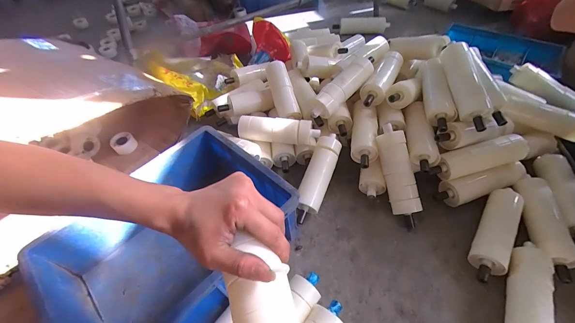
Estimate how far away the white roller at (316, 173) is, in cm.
62.7
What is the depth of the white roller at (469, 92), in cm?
59.7
